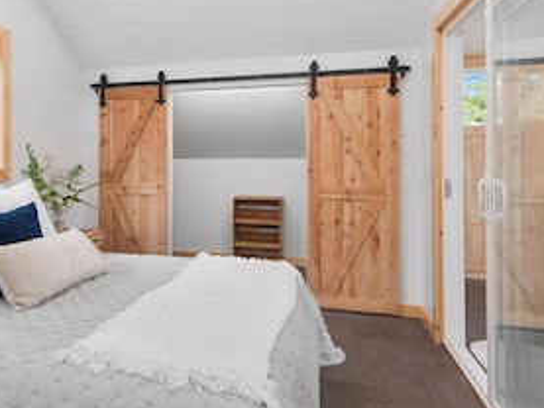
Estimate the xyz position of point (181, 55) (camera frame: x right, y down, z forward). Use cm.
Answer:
(-82, -130, 421)

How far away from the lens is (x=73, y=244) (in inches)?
93.1

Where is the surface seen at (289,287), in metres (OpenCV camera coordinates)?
(0.04, 0.37, 2.39)

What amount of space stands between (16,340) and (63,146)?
9.06ft

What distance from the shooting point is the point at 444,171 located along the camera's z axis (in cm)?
359

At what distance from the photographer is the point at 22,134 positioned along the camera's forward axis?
132 inches

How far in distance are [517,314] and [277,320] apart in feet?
3.91

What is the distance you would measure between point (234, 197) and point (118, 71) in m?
1.99

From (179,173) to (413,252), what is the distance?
2.92 metres

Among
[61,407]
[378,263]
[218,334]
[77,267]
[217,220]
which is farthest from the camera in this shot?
[217,220]

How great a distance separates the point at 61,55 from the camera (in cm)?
391

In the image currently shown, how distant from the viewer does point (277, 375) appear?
5.07 ft

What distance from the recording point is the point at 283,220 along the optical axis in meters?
5.82

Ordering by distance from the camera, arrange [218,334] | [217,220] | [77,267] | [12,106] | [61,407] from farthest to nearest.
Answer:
[217,220] > [12,106] > [77,267] > [218,334] > [61,407]

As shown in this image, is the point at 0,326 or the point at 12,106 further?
the point at 12,106

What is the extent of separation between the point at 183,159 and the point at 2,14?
10.2ft

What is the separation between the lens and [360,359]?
3.27 meters

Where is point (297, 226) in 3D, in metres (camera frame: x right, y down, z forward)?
(0.20, 0.22, 5.95)

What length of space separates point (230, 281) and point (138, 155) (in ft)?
8.08

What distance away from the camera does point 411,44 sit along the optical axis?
4079mm

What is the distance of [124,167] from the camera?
175 inches

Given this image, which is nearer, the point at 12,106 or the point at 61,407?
the point at 61,407

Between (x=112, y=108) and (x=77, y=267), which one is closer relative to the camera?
(x=77, y=267)
